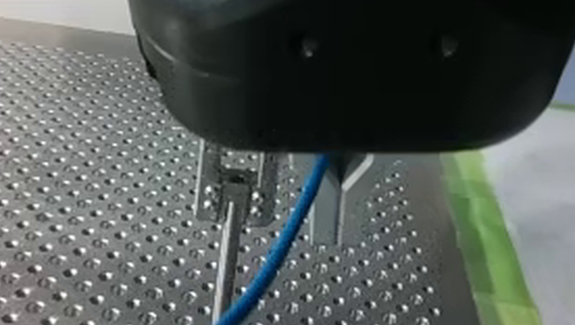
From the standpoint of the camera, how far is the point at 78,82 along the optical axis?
0.583m

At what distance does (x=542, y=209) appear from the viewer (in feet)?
1.709

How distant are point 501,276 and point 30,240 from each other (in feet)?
1.005

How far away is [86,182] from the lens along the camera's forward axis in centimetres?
45.0

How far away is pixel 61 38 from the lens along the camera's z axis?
26.23 inches

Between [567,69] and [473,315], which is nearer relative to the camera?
[473,315]

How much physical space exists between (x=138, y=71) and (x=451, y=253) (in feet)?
1.154

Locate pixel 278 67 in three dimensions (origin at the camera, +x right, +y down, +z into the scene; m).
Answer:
(-0.001, -0.012, 0.081)

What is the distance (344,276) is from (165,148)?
18.9cm

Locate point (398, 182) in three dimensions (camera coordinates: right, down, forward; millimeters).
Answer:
(91, 16, 516)

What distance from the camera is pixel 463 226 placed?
1.556ft

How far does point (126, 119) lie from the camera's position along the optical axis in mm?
537

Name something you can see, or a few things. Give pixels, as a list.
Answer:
- blue cable (259,284)

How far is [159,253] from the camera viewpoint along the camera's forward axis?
0.399 m

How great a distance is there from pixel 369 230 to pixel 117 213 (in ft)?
0.576

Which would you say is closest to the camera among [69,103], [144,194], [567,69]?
[144,194]

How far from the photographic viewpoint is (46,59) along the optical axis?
0.617 m
